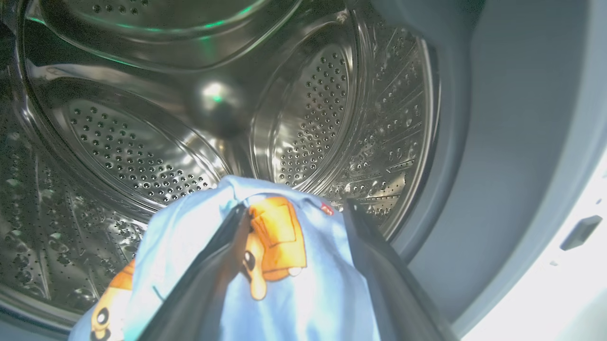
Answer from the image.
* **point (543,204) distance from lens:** 8.3 cm.
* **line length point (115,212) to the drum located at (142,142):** 13.0 cm.
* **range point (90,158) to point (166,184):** 12.1 cm.
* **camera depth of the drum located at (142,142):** 37.7 cm.
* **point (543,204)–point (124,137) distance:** 47.5 cm.
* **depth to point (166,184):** 42.0 cm.
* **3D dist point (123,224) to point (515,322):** 49.7 cm.
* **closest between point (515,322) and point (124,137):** Point (515,322).
